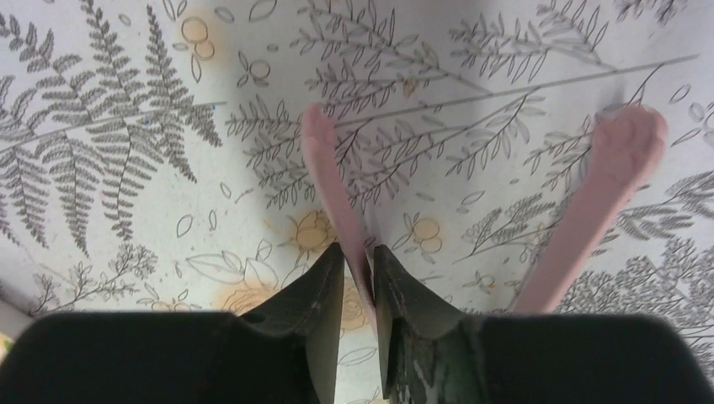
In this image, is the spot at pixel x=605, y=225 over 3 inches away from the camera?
yep
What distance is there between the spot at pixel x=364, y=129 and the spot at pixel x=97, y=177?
That's roughly 4.3 inches.
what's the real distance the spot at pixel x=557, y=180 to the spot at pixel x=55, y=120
Around 7.5 inches, point to point.
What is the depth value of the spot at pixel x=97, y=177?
5.7 inches.
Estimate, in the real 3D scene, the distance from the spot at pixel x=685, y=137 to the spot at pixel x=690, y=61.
Close to 1.0 inches.
